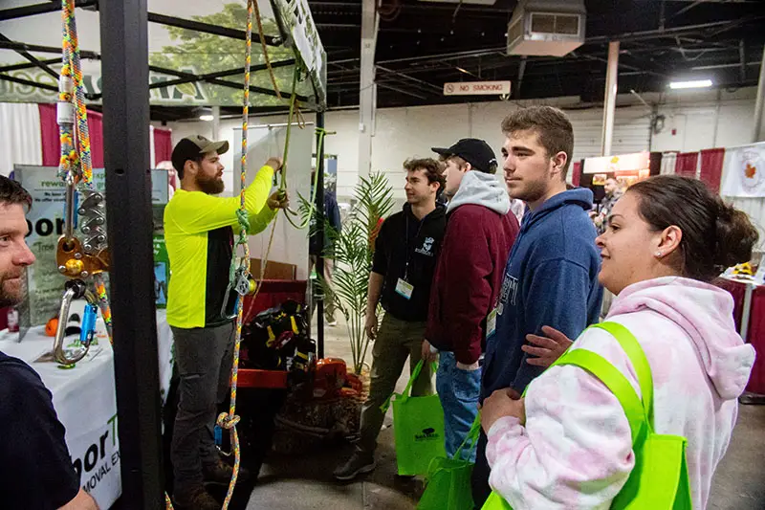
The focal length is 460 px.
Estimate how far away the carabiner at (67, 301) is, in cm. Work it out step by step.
Edge pixels: (80, 280), (64, 366)
True size ≈ 16.0 cm
Size in pixels = √((80 − 64)² + (366 − 280)²) = 87 px
Distance = focal length × true size / size in pixels = 460 × 16.0 / 87 = 84.6 cm
